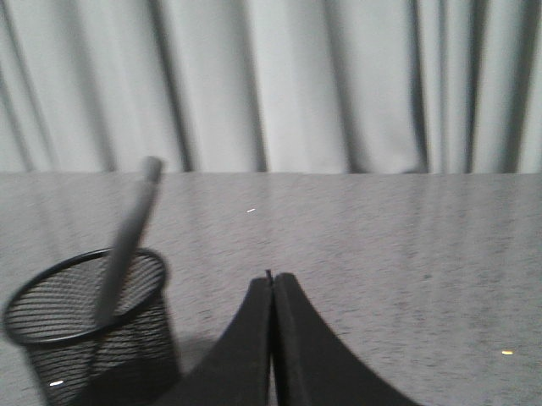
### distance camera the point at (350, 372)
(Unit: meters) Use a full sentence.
Seen from the camera, the point at (350, 372) lies at a depth of 0.068m.

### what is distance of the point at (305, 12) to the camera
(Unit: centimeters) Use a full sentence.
From where the picture was taken, the point at (305, 12) is about 56.7cm away.

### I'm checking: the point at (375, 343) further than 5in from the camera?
yes

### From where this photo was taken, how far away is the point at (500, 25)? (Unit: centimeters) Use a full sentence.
Looking through the camera, the point at (500, 25) is about 51.3cm away.

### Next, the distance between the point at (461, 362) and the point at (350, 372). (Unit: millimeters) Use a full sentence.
The Euclidean distance from the point at (461, 362) to the point at (350, 372) measures 256mm.

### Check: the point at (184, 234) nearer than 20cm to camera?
no

